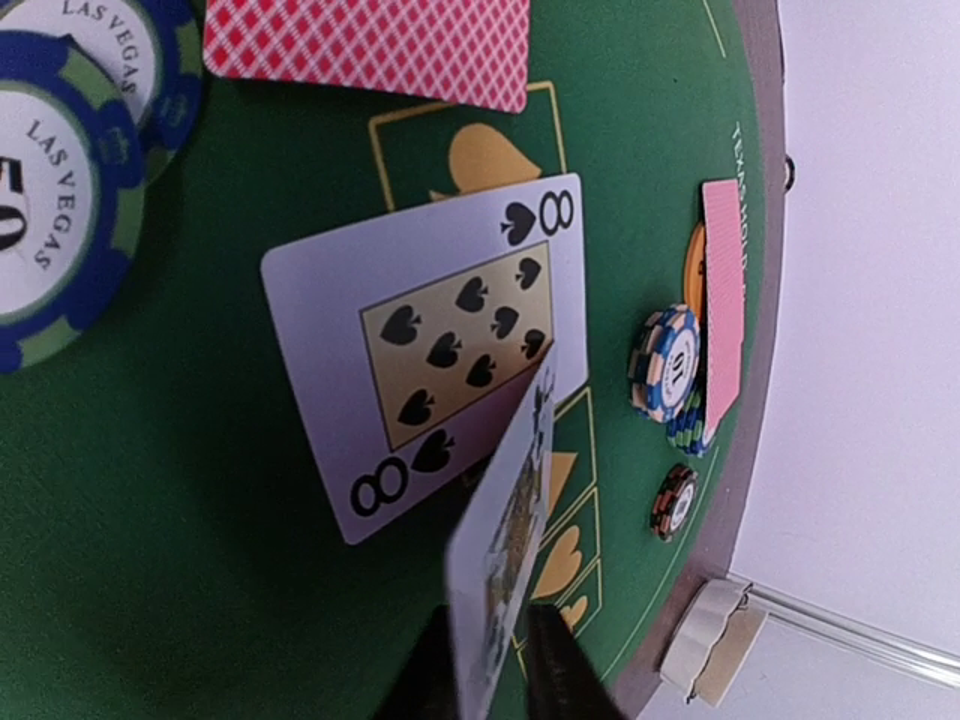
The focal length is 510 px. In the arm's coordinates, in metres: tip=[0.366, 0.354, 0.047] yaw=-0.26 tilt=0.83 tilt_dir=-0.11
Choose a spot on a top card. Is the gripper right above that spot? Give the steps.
Top card: pixel (455, 51)
Spot straight below the gripper: (399, 563)
Error right in the image ≈ 0.010 m
Error up in the image ≈ 0.106 m
Image right, in the arm's axes = (cos(yaw), sin(yaw)) = (cos(-0.26), sin(-0.26)) = (0.966, -0.257)
Image up, in the arm's axes = (-sin(yaw), cos(yaw)) = (0.257, 0.966)
Move = error right * image right + error up * image up = 0.010 * (0.966, -0.257) + 0.106 * (0.257, 0.966) = (0.037, 0.100) m
New position = tip + move = (0.366, 0.354) + (0.037, 0.100) = (0.403, 0.454) m
Distance to move = sqrt(0.037^2 + 0.100^2) = 0.107 m
Lined up (within 0.02 m)? 0.107 >= 0.02, so no
